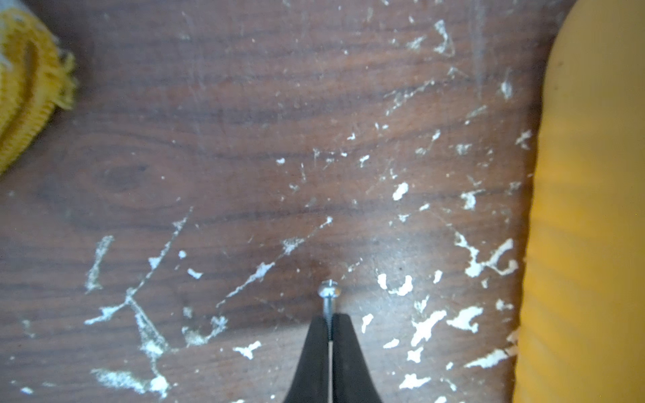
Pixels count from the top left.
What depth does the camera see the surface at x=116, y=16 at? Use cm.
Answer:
7.6 centimetres
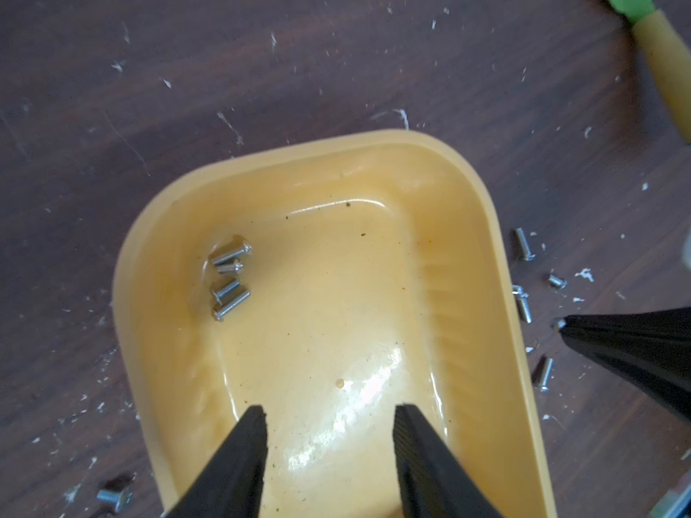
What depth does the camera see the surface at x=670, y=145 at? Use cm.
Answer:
26.8 centimetres
